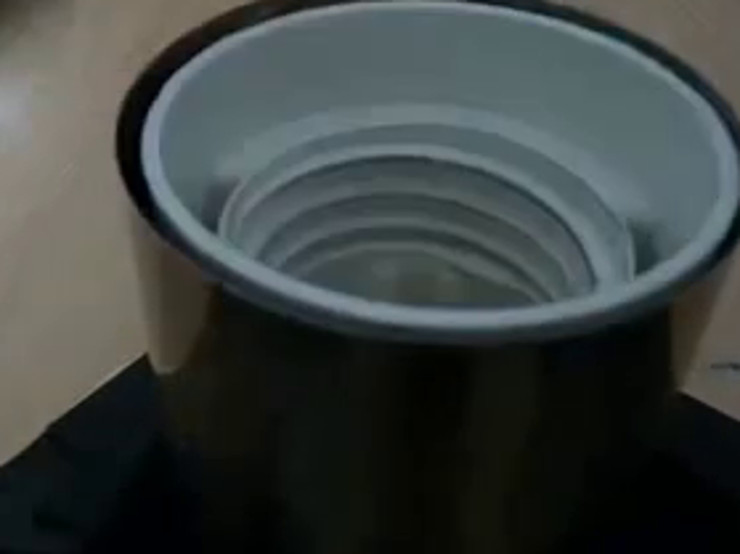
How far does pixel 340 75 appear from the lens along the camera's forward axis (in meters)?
0.087

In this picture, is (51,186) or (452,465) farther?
(51,186)

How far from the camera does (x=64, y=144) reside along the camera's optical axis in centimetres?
20.3

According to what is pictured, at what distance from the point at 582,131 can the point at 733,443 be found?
0.032 meters

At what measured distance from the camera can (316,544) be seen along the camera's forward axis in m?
0.069

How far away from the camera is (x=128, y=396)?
0.267ft

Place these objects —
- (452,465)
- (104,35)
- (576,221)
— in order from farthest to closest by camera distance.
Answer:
1. (104,35)
2. (576,221)
3. (452,465)

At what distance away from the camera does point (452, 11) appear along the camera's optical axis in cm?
8.5

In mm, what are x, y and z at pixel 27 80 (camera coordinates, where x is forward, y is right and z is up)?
(228, -95, 54)

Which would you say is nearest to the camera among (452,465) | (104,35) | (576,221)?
(452,465)

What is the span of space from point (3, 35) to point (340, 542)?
23.4 centimetres

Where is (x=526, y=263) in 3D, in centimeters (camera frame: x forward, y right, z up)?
(9.4, 1.6, 0.2)

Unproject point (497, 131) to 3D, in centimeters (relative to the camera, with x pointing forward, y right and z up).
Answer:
(8.9, 1.3, 1.5)

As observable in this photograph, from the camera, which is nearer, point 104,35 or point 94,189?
point 94,189

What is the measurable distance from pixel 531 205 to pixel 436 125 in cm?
1.3

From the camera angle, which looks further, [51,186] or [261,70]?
[51,186]

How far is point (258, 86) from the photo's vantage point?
0.270 feet

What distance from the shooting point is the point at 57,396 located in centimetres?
14.2

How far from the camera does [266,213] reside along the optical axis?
8.8cm

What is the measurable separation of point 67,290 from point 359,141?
9.4 centimetres

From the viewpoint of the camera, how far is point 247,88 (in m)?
0.081

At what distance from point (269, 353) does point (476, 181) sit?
1.63 inches

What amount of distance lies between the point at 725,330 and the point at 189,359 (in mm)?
117
